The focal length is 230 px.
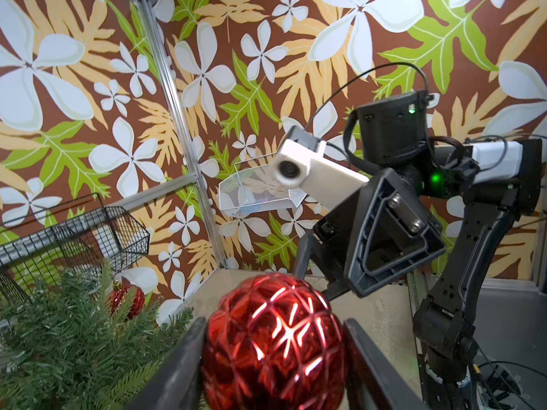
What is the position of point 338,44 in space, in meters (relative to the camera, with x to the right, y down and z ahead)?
(0.166, -0.379, 0.575)

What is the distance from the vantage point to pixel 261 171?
0.809m

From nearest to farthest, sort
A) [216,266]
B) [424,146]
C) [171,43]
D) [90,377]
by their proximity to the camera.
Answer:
[424,146], [90,377], [171,43], [216,266]

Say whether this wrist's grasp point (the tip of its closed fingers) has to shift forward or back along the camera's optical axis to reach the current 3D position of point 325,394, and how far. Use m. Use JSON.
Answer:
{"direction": "back", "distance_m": 0.027}

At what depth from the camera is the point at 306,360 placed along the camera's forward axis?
0.225 feet

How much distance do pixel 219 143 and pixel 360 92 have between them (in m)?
0.498

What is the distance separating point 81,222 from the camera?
1.844 ft

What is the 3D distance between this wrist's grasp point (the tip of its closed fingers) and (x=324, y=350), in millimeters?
29

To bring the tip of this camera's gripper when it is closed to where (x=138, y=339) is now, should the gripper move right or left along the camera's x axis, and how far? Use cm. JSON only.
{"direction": "left", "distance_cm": 17.1}

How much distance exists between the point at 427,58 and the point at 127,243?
2.948ft

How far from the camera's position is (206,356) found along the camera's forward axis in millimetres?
74

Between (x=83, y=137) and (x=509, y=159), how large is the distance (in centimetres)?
88.5

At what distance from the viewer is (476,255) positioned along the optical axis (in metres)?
0.365

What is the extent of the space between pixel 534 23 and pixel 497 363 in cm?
61.9

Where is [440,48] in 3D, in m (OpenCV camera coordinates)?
(0.368, -0.324, 0.500)

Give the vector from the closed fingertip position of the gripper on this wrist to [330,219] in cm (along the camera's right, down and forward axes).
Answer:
(5.2, -3.7, 11.7)

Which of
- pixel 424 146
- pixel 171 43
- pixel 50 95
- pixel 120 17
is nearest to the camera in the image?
pixel 424 146

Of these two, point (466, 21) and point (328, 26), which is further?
point (328, 26)

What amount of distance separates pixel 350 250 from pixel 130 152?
771mm

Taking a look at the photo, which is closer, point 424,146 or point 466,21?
point 424,146

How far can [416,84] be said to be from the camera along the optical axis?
538 millimetres

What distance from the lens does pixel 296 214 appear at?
0.816m

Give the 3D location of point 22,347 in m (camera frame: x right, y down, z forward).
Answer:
(-0.265, 0.141, 0.247)

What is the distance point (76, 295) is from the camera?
0.892ft

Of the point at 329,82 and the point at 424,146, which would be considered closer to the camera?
the point at 424,146

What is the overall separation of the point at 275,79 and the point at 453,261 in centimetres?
60.2

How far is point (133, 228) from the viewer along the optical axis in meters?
0.701
